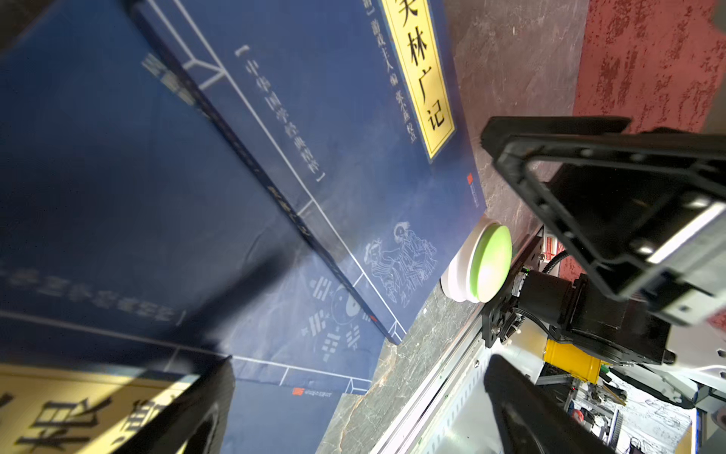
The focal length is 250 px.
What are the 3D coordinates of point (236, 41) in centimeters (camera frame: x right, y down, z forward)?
(-3.8, -5.3, 7.8)

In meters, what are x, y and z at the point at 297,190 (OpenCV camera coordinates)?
(-0.025, -0.013, 0.102)

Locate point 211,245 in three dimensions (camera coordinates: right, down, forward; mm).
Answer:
(-52, 7, 89)

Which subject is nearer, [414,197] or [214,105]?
[214,105]

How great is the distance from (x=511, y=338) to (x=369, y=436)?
358mm

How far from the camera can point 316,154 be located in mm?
104

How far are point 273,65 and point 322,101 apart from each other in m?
0.021

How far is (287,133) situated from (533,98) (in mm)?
338

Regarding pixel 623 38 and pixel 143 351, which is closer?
pixel 143 351

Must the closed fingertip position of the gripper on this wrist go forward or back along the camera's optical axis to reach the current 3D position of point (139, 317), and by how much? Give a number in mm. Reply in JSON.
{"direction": "back", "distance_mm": 18}

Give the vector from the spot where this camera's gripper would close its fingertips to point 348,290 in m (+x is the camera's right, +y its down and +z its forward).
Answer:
(-0.007, -0.017, 0.045)

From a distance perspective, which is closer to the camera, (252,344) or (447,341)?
(252,344)

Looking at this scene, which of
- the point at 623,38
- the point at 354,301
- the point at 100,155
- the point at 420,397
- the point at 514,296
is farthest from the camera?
the point at 623,38

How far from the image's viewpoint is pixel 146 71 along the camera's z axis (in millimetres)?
73

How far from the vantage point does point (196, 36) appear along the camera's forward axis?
72mm

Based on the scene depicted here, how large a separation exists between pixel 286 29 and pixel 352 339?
0.463ft

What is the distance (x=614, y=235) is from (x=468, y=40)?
0.534 feet

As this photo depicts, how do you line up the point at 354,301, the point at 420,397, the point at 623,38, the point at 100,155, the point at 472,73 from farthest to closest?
the point at 623,38 > the point at 420,397 > the point at 472,73 > the point at 354,301 > the point at 100,155

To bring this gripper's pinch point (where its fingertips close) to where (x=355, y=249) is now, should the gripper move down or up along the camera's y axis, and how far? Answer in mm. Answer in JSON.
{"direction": "up", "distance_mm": 39}

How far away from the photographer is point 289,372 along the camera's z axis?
0.395 ft

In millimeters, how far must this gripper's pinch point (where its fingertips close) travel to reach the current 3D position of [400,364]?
146

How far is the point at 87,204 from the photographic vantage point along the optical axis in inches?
2.67

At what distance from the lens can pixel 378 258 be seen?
14.1 cm

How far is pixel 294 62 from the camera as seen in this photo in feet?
0.299

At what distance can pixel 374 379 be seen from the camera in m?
0.202

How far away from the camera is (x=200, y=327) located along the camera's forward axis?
9.0 centimetres

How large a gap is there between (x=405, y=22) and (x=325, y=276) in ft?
0.398
